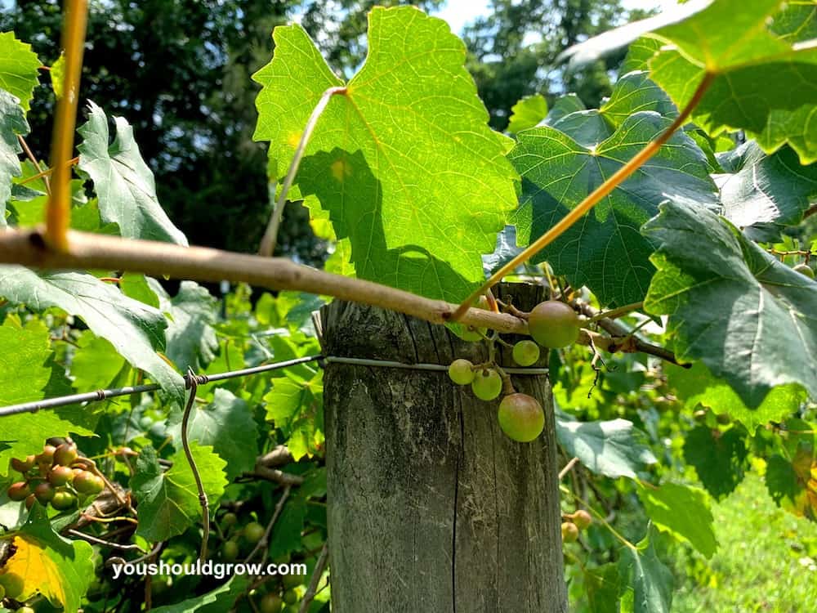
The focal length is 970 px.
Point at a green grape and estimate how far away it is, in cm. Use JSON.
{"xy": [553, 324], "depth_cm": 35.7}
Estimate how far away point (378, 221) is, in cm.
38.9
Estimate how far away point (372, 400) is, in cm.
42.3
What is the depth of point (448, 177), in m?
0.380
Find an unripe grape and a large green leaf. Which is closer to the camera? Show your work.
Unripe grape: pixel (521, 417), depth: about 37.6 cm
Large green leaf: pixel (620, 211), depth: about 41.9 cm
Compare the depths: 37.6 < 41.9
Closer: unripe grape
